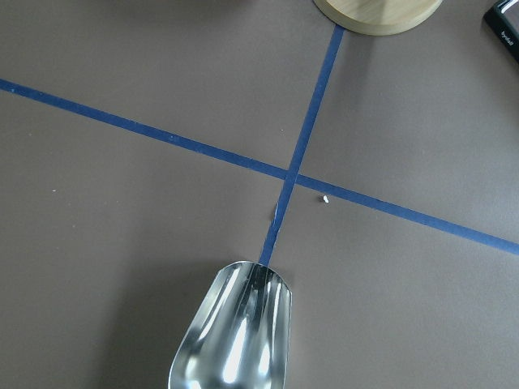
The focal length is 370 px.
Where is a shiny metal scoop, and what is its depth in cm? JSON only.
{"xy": [235, 344], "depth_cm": 32.6}
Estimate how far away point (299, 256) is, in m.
0.357
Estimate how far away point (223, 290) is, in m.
0.338
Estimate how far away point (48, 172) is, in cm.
36.1
